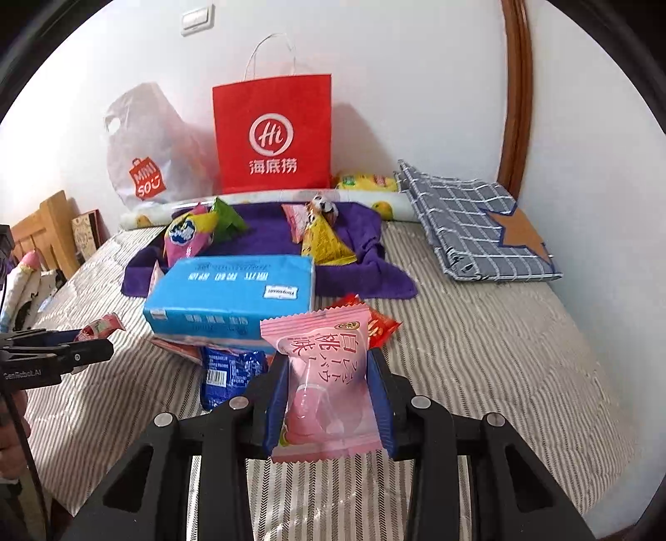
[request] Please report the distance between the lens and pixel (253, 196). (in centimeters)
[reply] 43.1cm from the camera.
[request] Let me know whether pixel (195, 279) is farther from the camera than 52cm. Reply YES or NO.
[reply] NO.
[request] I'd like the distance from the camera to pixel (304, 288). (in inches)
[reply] Around 8.2in.
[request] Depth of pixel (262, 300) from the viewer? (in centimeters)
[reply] I'd estimate 19.6cm.
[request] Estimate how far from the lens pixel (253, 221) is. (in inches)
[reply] It's 16.8in away.
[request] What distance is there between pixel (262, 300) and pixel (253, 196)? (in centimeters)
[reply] Just about 30.7cm.
